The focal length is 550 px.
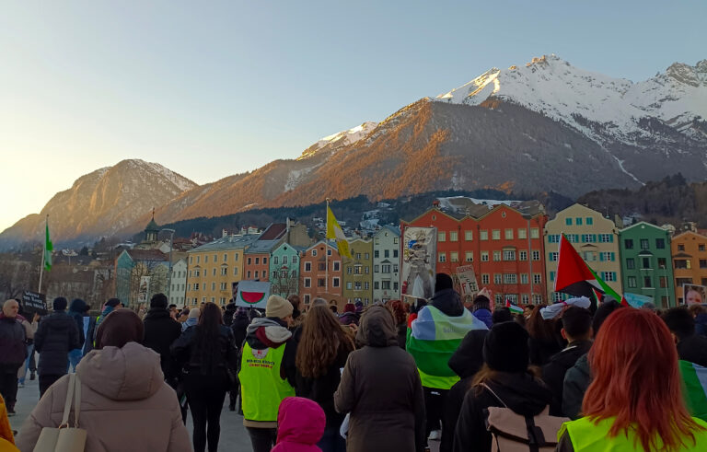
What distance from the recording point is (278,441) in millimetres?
3578

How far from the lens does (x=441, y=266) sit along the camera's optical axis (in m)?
70.8

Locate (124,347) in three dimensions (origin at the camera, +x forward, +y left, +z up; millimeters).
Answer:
(3039, 1259, -669)

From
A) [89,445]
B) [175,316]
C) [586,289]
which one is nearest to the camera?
[89,445]

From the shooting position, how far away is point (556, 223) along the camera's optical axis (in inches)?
2613

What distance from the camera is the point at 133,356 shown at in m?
2.98

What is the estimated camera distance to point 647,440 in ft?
6.55

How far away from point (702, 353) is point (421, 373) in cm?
282

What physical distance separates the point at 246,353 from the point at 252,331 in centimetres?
24

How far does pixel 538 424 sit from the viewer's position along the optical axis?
315cm

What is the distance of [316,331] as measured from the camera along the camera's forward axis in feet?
17.2

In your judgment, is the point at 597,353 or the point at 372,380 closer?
the point at 597,353

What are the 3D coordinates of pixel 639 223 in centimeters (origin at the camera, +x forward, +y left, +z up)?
(6431, -3329, 32)

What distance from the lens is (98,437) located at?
2951mm

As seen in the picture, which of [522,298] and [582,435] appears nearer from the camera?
[582,435]

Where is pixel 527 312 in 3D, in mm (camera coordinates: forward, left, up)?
(14578, -4605, -2284)

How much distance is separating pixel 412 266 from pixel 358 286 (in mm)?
62231

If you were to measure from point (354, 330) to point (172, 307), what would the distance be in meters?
9.46

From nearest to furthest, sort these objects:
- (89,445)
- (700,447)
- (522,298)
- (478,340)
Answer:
(700,447) < (89,445) < (478,340) < (522,298)

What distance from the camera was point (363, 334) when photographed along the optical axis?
4.70 meters

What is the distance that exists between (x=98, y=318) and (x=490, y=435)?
10275 millimetres

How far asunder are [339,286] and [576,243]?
99.4 feet

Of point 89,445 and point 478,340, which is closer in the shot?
point 89,445
